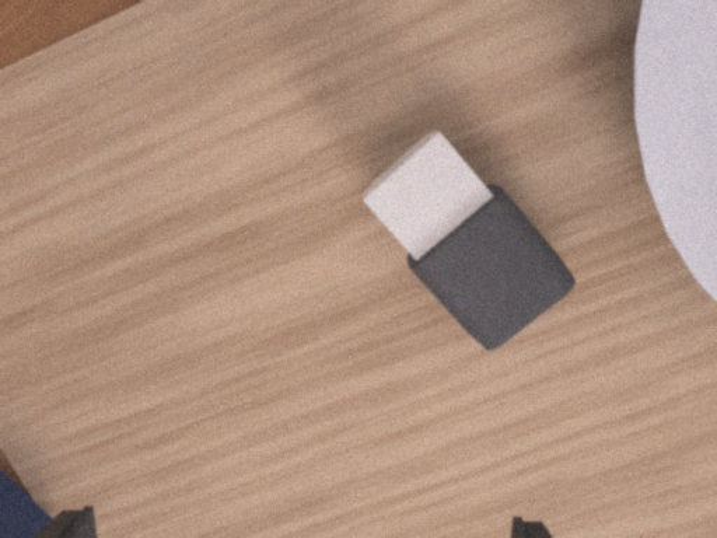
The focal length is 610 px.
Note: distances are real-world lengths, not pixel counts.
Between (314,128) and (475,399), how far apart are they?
3.08 inches

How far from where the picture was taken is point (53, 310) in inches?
5.98

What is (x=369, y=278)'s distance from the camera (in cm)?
14.8

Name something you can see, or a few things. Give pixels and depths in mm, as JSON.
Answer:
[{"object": "plug", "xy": [468, 243], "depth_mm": 127}]

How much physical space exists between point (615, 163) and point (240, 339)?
9.8cm

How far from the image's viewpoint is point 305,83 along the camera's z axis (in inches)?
5.37

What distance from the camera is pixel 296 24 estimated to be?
0.133m

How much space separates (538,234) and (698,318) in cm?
5.2

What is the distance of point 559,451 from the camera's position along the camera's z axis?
159mm

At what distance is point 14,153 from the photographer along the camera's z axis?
0.142 m

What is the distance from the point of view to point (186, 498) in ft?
0.541

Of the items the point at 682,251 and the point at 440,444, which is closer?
the point at 682,251

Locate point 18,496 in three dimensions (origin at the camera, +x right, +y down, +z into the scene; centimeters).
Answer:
(-9.0, 6.0, 16.2)

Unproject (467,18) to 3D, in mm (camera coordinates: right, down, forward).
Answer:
(23, -54, 132)

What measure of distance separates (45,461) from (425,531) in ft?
0.339

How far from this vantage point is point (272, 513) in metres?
0.165

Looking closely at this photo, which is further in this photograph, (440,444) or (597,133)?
(440,444)
